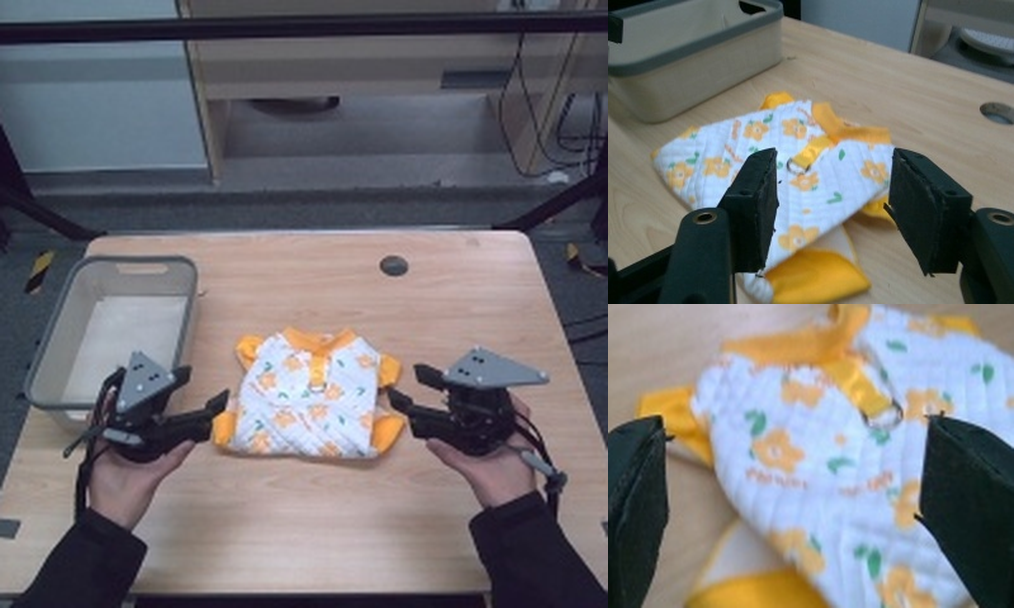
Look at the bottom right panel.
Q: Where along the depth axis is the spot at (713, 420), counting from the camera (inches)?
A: 10.3 in
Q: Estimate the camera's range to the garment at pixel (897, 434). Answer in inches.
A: 10.7 in
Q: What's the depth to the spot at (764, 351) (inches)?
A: 11.9 in
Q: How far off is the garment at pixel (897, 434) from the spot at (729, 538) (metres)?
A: 0.108 m
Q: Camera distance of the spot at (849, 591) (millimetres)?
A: 193 mm
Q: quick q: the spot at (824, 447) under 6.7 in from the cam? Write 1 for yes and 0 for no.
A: 0
